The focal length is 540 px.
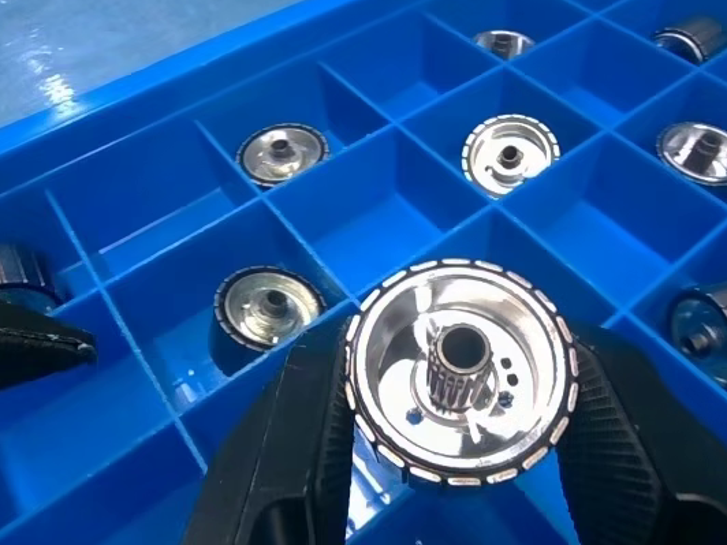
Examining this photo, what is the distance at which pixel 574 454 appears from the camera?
8.2 cm

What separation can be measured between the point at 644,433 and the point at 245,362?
0.401ft

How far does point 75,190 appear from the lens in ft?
0.63

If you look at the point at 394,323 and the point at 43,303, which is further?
the point at 43,303

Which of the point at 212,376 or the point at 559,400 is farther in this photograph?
the point at 212,376

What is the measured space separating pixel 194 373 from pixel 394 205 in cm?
9.9

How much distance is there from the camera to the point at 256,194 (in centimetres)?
18.3

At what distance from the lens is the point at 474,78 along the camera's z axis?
22.7 centimetres

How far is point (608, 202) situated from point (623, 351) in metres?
0.14

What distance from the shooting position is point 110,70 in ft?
1.01

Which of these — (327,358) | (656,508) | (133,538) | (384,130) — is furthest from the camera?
(384,130)

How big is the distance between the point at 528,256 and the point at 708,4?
0.518ft

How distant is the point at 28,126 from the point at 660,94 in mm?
222

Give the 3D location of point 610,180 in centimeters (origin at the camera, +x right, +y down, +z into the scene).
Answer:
(9.2, -3.4, 19.6)

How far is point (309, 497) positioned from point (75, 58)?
13.46 inches

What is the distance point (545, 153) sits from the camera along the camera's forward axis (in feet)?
0.65

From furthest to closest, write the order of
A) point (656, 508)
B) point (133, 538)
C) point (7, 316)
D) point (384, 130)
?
point (384, 130), point (133, 538), point (7, 316), point (656, 508)

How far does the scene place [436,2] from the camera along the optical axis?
233 millimetres

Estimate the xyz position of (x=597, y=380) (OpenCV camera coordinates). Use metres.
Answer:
(0.034, 0.016, 0.076)

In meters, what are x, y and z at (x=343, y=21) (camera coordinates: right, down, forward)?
(-0.008, -0.101, 0.215)

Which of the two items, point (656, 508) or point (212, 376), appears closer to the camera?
point (656, 508)

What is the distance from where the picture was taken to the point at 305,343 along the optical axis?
3.47 inches

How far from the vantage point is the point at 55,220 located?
0.631 feet
